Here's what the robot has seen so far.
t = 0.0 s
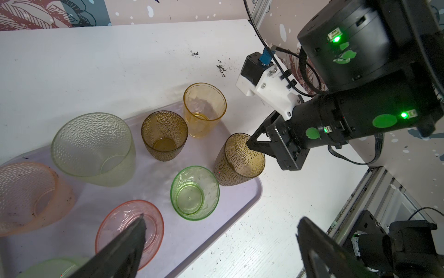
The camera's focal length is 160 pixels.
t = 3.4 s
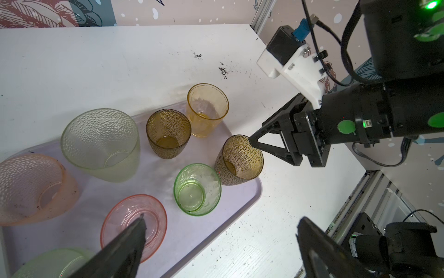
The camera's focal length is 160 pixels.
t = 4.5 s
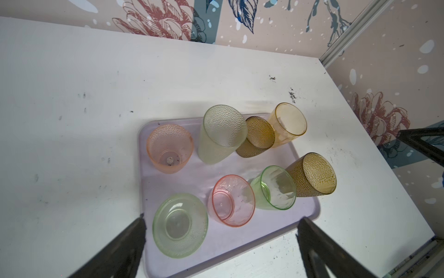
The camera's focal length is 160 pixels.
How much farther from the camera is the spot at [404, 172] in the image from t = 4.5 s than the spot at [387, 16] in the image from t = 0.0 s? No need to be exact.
446 mm.
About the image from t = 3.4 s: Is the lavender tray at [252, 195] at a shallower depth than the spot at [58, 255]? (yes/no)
No.
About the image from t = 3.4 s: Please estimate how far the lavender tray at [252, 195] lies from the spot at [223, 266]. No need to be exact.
Roughly 133 mm.
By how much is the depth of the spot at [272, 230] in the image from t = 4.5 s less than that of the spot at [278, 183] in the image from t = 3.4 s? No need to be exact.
61 mm.
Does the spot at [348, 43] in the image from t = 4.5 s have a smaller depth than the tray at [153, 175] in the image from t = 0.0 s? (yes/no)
No.
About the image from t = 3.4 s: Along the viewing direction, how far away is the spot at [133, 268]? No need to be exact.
Roughly 82 mm.
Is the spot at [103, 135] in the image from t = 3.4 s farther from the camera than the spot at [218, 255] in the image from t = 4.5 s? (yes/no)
No.
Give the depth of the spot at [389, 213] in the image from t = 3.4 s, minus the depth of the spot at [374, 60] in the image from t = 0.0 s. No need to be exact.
342 mm.
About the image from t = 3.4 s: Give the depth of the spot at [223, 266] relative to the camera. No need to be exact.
Roughly 273 mm.
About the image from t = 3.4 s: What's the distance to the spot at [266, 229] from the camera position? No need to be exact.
Roughly 324 mm.
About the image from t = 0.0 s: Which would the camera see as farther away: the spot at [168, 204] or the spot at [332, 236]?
The spot at [332, 236].
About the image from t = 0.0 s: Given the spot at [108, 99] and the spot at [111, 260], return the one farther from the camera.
The spot at [108, 99].
